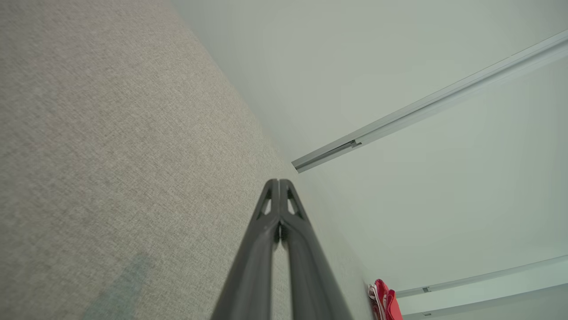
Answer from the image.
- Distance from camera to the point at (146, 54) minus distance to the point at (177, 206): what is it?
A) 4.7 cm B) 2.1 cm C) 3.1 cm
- A
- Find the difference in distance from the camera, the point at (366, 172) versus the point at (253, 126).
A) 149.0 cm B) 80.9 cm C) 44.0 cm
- C
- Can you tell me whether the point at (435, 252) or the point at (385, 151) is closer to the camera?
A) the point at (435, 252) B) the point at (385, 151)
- B
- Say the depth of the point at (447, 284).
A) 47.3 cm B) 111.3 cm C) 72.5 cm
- B
